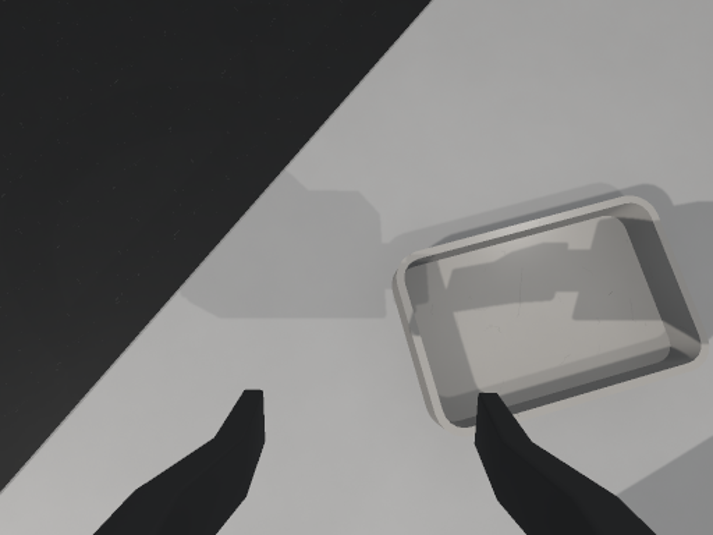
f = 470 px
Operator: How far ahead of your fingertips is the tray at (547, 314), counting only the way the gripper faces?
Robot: ~11.1 cm.
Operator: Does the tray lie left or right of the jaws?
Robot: Right.
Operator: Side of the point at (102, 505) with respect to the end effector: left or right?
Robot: Left.
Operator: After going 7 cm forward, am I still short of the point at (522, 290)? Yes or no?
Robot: Yes.
